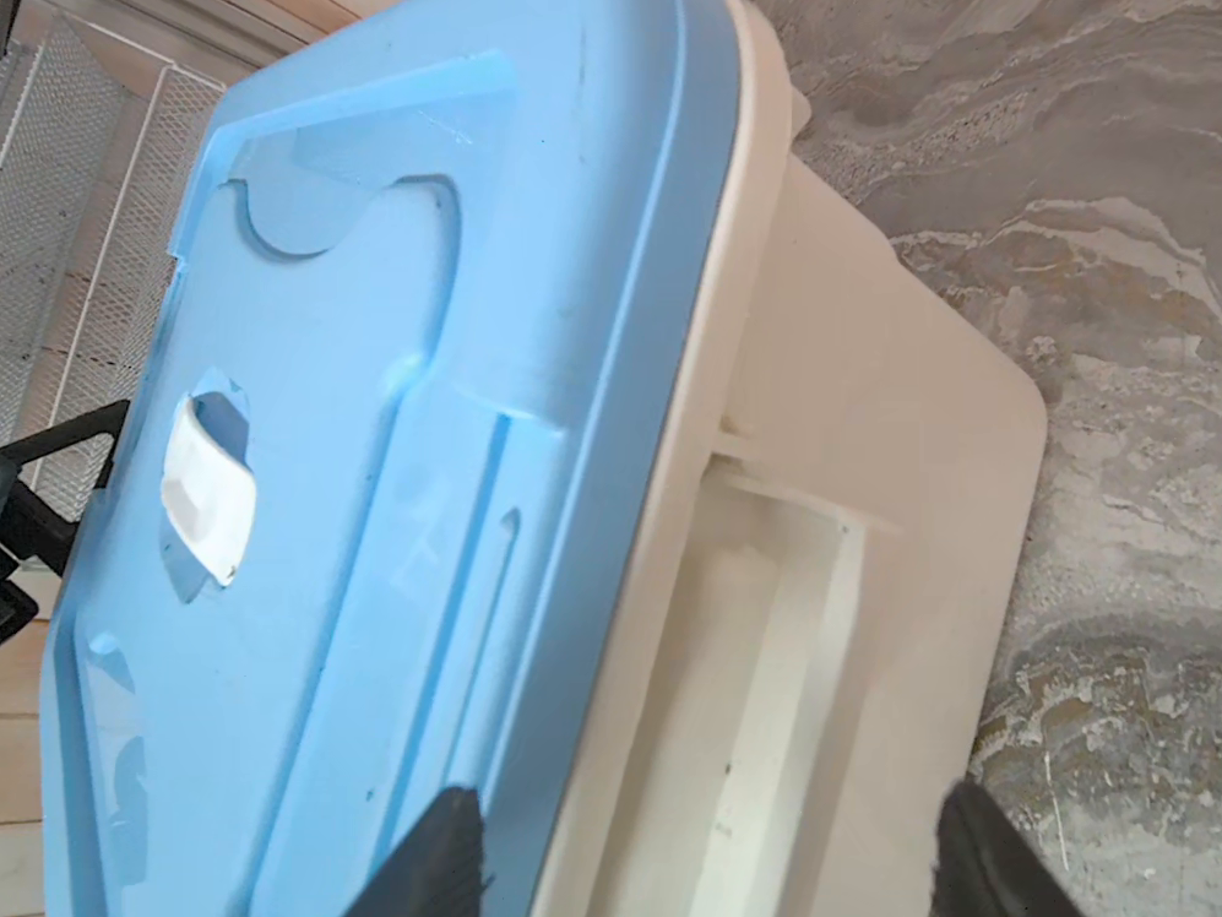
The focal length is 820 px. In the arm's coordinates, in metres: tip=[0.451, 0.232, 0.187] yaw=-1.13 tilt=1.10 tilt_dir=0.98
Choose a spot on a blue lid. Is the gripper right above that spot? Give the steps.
Blue lid: at (403, 402)
Going straight down, the gripper lands at: (1176, 773)
Error right in the image ≈ -0.055 m
Error up in the image ≈ 0.059 m
Image right, in the arm's axes = (cos(yaw), sin(yaw)) = (cos(-1.13), sin(-1.13)) = (0.427, -0.904)
Image up, in the arm's axes = (-sin(yaw), cos(yaw)) = (0.904, 0.427)
Move = error right × image right + error up × image up = -0.055 × (0.427, -0.904) + 0.059 × (0.904, 0.427) = (0.030, 0.075) m
New position = tip + move = (0.451, 0.232) + (0.030, 0.075) = (0.481, 0.307) m
Length of the move = √(0.030² + 0.075²) = 0.081 m
Lined up (within 0.02 m)? 0.081 ≥ 0.02, so no
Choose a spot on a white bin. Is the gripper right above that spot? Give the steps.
White bin: at (912, 457)
Going straight down, the gripper lands at: (1176, 773)
Error right in the image ≈ -0.016 m
Error up in the image ≈ 0.062 m
Image right, in the arm's axes = (cos(yaw), sin(yaw)) = (cos(-1.13), sin(-1.13)) = (0.427, -0.904)
Image up, in the arm's axes = (-sin(yaw), cos(yaw)) = (0.904, 0.427)
Move = error right × image right + error up × image up = -0.016 × (0.427, -0.904) + 0.062 × (0.904, 0.427) = (0.049, 0.041) m
New position = tip + move = (0.451, 0.232) + (0.049, 0.041) = (0.500, 0.273) m
Length of the move = √(0.049² + 0.041²) = 0.064 m
Lined up (within 0.02 m)? 0.064 ≥ 0.02, so no
